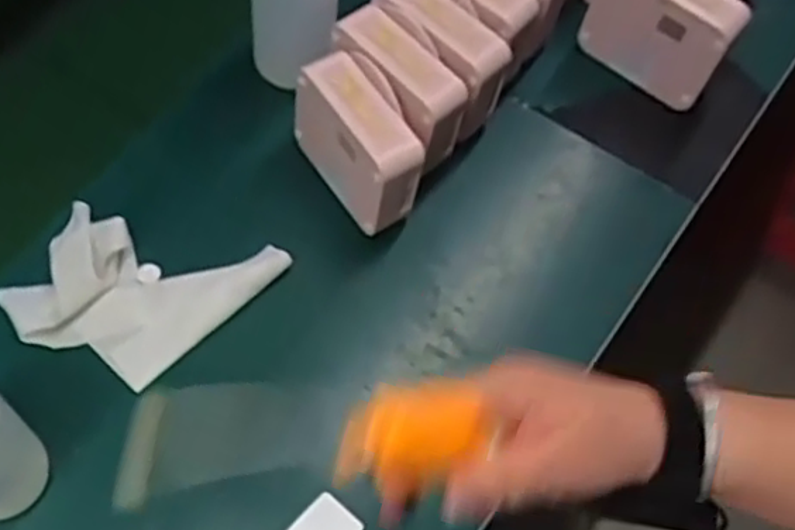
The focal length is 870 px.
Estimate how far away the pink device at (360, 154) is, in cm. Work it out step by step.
Endpoints: (303, 68), (409, 211)
True span ≈ 15.1 cm
Span in the image = sqrt((409 - 303)^2 + (211 - 68)^2) = 178 px
Depth = focal length * true span / span in the image = 870 * 15.1 / 178 = 73.8 cm
